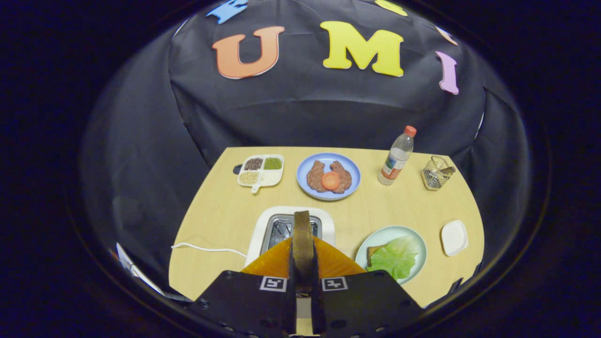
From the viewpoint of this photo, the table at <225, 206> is 16 inches away.
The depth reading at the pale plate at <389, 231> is 12 inches.
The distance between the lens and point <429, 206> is 15 inches.
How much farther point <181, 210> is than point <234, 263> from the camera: 12 inches.
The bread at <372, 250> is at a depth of 11 inches.
